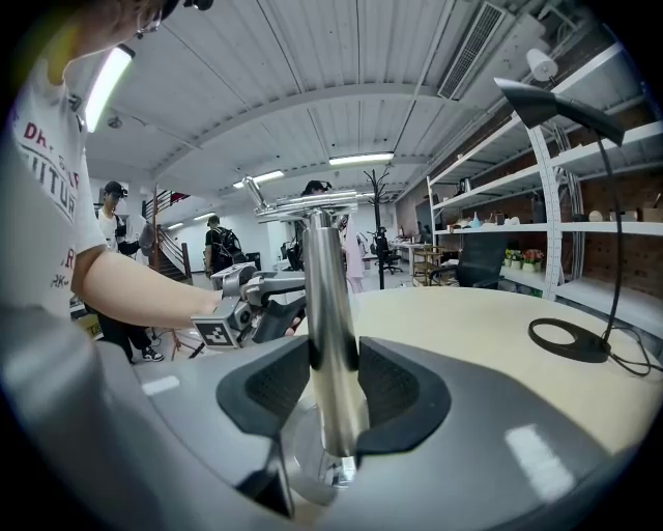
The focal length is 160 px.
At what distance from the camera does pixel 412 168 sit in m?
3.51

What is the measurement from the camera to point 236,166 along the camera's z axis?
8.925 ft

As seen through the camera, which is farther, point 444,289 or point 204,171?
point 204,171

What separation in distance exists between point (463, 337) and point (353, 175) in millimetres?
4488

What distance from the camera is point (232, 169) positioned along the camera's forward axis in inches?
109.86

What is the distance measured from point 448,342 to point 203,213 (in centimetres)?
665.9

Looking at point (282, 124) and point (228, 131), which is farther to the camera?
point (282, 124)

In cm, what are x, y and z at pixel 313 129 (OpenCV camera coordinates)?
(-34.1, -214.4, 206.6)

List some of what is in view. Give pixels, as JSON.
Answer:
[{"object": "upright post", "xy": [328, 310]}]

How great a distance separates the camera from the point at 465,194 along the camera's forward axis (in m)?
1.38

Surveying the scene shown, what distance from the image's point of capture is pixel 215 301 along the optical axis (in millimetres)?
206

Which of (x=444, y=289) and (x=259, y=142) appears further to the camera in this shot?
(x=259, y=142)

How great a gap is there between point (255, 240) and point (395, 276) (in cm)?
422.4

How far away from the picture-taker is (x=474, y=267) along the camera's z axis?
3.429 ft

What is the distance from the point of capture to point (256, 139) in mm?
2055

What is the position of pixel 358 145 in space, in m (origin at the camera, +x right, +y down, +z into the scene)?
(0.482, -2.284, 2.643)

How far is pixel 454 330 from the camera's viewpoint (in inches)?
12.05

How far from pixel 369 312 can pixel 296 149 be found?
10.718ft
